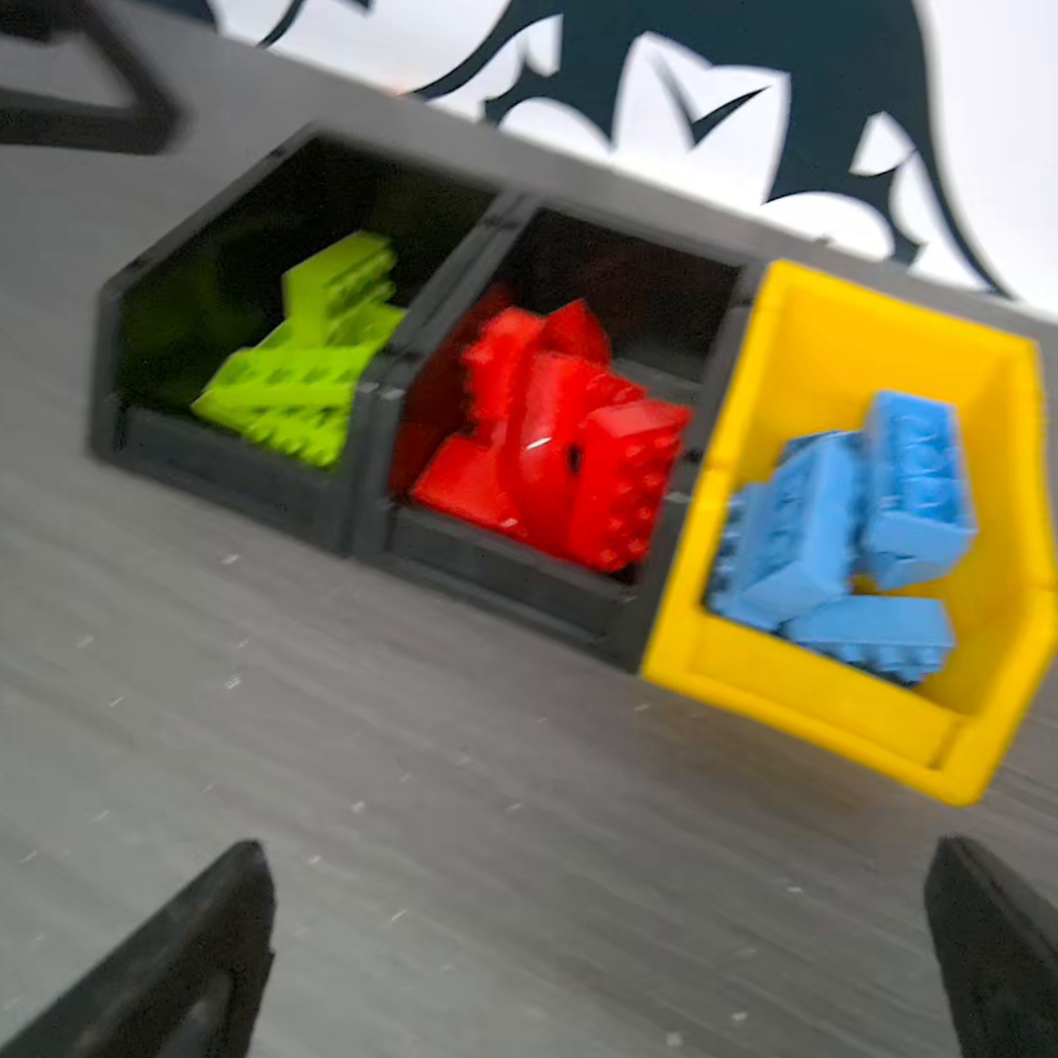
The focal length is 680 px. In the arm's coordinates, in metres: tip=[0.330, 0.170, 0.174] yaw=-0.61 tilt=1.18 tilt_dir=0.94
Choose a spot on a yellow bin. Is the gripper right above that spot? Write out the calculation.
Yellow bin: pixel (1003, 460)
Spot straight below the gripper: (595, 1010)
Offset right in the picture: about 0.148 m
Offset up in the picture: about 0.153 m
Picture right, in the arm's axes = (cos(yaw), sin(yaw)) = (cos(-0.61), sin(-0.61)) = (0.820, -0.573)
Picture up, in the arm's axes = (-sin(yaw), cos(yaw)) = (0.573, 0.820)
Move = offset right * picture right + offset up * picture up = 0.148 * (0.820, -0.573) + 0.153 * (0.573, 0.820) = (0.209, 0.041) m
New position = tip + move = (0.330, 0.170) + (0.209, 0.041) = (0.539, 0.211) m
Distance to move = sqrt(0.209^2 + 0.041^2) = 0.213 m
Lined up (within 0.02 m)? 0.213 >= 0.02, so no
